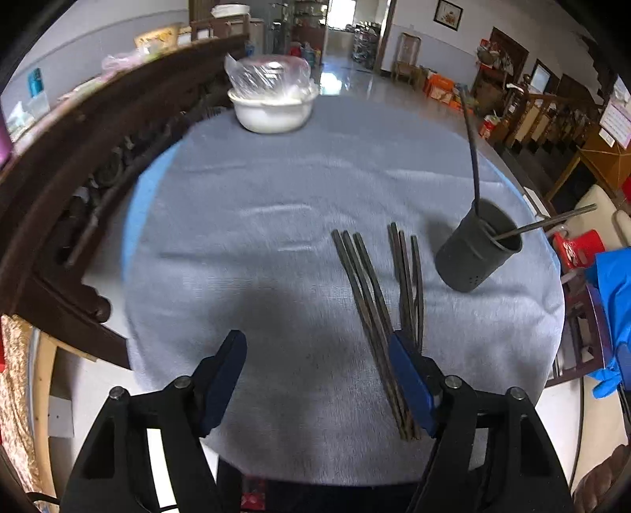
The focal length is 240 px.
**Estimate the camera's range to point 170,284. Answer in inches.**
~9.5 inches

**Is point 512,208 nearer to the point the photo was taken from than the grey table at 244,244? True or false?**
false

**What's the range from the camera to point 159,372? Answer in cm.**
~18.8 centimetres

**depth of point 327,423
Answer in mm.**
~187 millimetres

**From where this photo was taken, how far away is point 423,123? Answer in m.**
~0.571 metres

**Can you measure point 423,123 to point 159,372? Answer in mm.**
~814 millimetres

